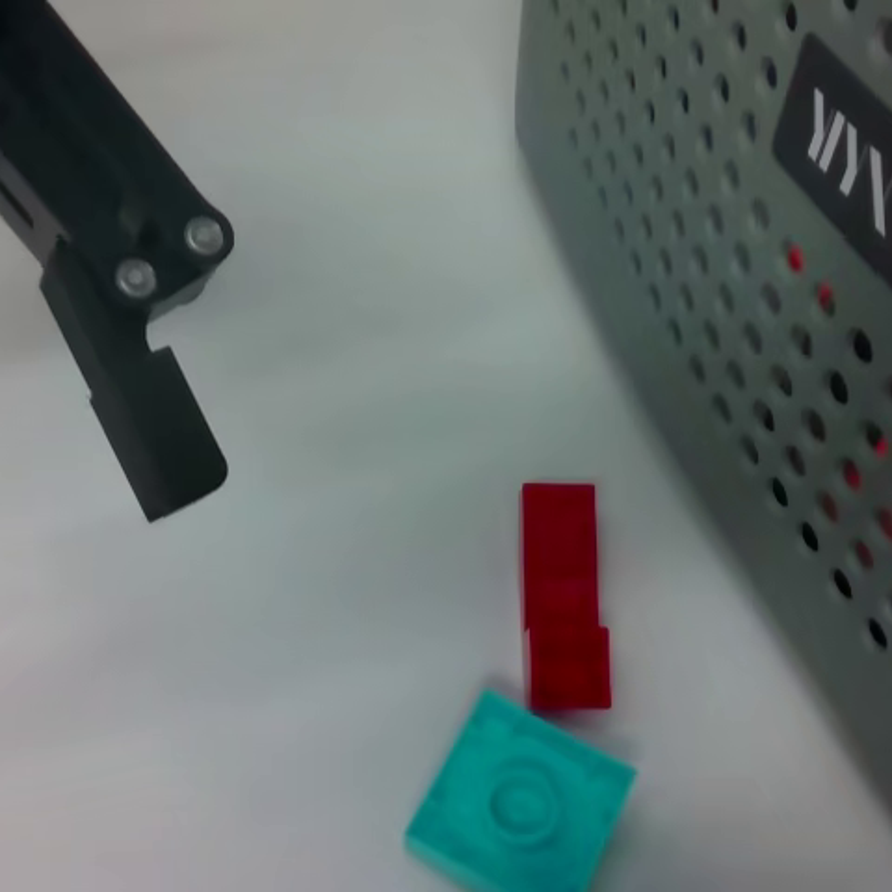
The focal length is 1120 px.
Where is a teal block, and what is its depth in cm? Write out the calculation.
Pixel: (523, 816)
Edge pixels: (443, 768), (602, 855)
Size in pixels = √((602 − 443)² + (855 − 768)²) = 181 px
Real size ≈ 3.2 cm
Depth = focal length × real size ÷ size in pixels = 1120 × 3.2 ÷ 181 = 19.8 cm
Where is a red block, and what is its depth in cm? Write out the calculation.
Pixel: (565, 595)
Edge pixels: (523, 599), (599, 595)
Size in pixels = √((599 − 523)² + (599 − 595)²) = 76 px
Real size ≈ 1.5 cm
Depth = focal length × real size ÷ size in pixels = 1120 × 1.5 ÷ 76 = 22.1 cm
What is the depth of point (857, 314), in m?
0.171
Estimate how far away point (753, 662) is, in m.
0.230
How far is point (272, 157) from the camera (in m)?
0.315
